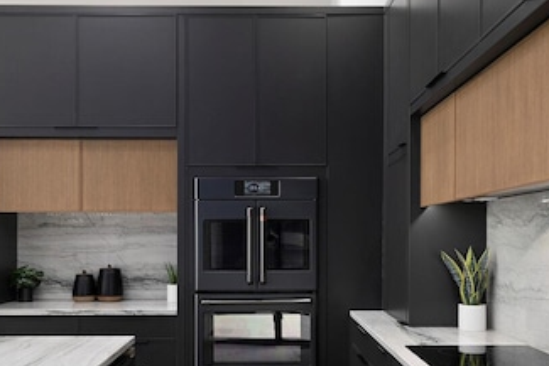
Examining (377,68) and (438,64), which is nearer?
(438,64)

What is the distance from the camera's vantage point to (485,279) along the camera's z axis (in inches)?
118

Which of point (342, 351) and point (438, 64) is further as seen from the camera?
point (342, 351)

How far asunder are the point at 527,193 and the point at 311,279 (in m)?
1.56

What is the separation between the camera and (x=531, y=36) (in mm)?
1921

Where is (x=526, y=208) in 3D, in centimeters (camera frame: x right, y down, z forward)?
(104, 11, 270)

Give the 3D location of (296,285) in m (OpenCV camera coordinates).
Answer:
(0.13, 0.61, 3.82)

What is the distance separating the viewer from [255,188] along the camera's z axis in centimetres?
387

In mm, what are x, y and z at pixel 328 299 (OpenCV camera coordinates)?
(322, 696, 3854)

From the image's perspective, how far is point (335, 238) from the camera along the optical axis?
3891 mm

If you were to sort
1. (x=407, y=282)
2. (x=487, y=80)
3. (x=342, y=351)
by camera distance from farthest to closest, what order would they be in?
(x=342, y=351)
(x=407, y=282)
(x=487, y=80)

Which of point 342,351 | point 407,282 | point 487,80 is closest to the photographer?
point 487,80

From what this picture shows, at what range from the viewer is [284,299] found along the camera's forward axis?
3.81m

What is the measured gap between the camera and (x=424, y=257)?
315 centimetres

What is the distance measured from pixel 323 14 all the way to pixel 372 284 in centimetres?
164

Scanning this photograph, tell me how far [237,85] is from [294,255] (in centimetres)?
107

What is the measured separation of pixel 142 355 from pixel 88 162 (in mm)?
1229

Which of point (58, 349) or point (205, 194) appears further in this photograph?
point (205, 194)

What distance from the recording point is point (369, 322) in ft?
10.8

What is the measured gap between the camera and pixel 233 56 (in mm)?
4000

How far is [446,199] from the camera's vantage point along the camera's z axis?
9.06ft

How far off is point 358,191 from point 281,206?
0.48m

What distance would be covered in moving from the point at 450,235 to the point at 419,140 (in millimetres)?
484
